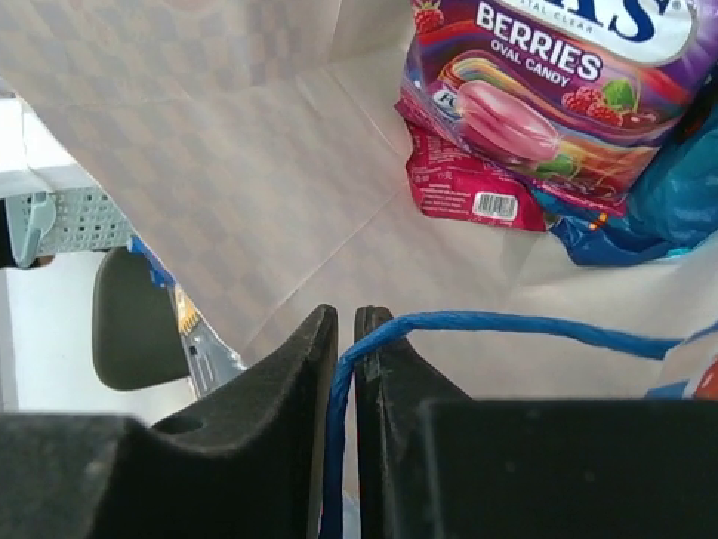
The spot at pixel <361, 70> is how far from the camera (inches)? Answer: 13.0 inches
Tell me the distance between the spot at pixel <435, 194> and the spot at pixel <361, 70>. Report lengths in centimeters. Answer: 9.9 centimeters
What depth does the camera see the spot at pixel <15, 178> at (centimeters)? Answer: 36.3 centimeters
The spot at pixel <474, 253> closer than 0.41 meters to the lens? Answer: yes
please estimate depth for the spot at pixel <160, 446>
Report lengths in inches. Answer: 1.6 inches
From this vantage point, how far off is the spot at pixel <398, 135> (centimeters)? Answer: 32.1 centimeters
